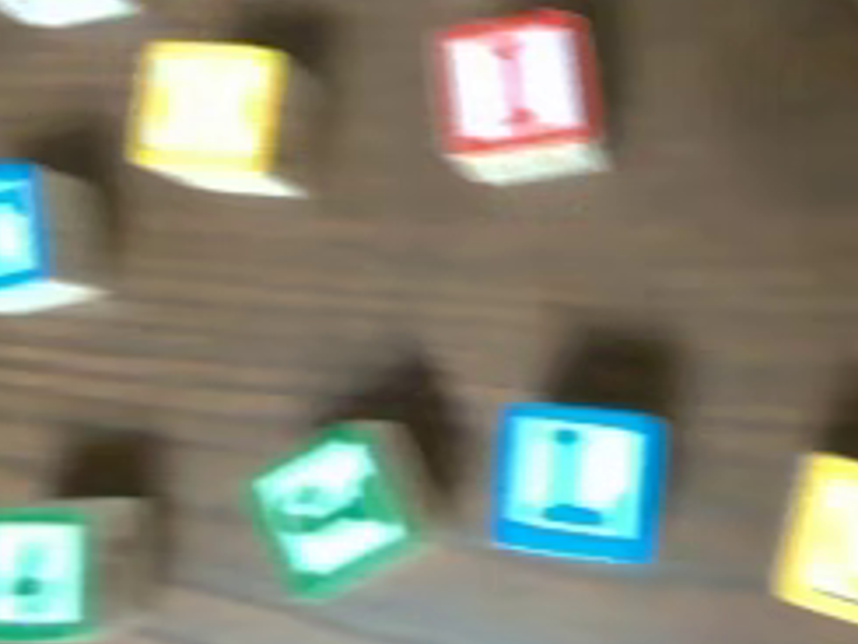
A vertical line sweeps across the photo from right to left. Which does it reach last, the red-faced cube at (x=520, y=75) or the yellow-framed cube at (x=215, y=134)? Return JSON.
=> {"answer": "the yellow-framed cube"}
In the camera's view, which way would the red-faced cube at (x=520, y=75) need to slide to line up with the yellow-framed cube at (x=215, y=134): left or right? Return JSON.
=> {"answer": "left"}
